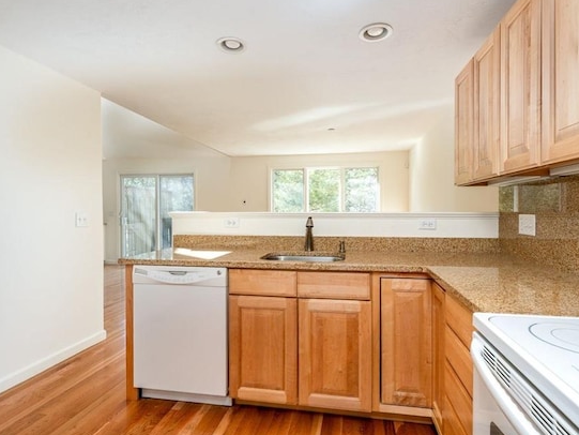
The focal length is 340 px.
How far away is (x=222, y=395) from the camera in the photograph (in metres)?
1.99

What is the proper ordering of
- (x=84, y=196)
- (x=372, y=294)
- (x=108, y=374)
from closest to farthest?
(x=372, y=294) < (x=108, y=374) < (x=84, y=196)

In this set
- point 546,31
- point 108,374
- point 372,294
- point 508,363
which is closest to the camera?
point 508,363

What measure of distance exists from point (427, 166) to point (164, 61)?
3492mm

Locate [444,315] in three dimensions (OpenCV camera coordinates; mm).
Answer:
(704, 442, 1529)

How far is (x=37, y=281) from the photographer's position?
252cm

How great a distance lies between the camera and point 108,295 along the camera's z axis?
4661 mm

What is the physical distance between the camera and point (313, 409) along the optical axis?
196cm

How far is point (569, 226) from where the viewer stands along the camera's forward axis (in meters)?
1.50

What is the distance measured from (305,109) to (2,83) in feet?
7.82

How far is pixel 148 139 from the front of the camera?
5.51m

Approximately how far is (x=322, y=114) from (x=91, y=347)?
3092 millimetres

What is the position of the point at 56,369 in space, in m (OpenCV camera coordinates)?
(-1.73, 1.12, 2.58)

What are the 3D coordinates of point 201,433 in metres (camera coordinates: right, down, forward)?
(-0.46, 1.13, 1.81)

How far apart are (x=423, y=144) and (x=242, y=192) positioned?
3524 mm

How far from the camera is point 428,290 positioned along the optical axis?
1759 mm

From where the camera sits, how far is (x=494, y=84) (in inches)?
58.3

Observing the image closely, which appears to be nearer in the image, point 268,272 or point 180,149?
point 268,272

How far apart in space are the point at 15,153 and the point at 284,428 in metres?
2.46

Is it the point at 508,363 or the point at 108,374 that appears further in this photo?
the point at 108,374

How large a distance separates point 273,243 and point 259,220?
21cm

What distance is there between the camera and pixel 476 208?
9.38 feet

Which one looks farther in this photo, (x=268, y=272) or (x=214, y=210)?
(x=214, y=210)
